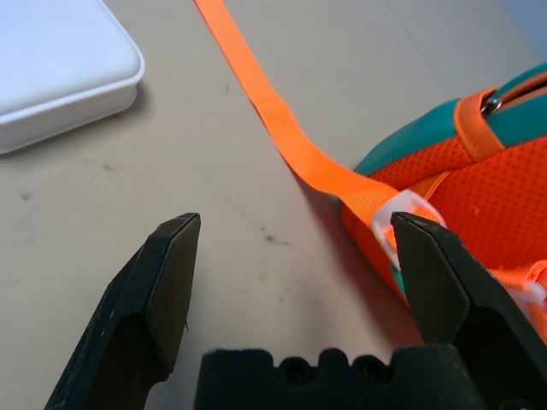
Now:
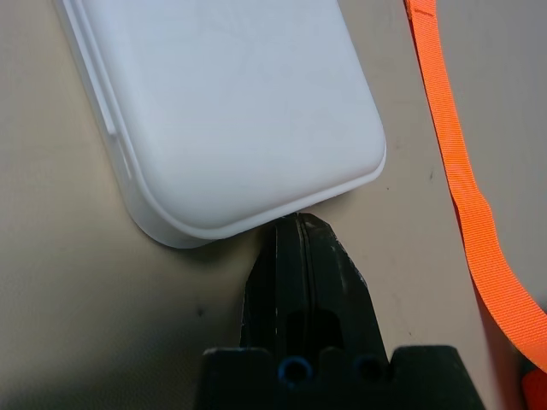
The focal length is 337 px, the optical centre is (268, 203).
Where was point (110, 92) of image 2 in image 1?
out of view
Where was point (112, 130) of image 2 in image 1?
out of view
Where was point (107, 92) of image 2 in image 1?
out of view
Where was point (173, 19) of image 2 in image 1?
out of view
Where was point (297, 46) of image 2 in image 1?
out of view
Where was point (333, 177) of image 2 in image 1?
[91, 73]
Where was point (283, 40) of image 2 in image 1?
out of view
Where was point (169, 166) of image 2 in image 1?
out of view
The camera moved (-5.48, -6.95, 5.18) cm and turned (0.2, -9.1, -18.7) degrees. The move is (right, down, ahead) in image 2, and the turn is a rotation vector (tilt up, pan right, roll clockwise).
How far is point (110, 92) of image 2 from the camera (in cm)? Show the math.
Match in image 1: out of view, so can't triangulate
Depth ≈ 9.5 cm
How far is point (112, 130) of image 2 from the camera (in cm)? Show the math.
Match in image 1: out of view, so can't triangulate
Depth ≈ 9.8 cm
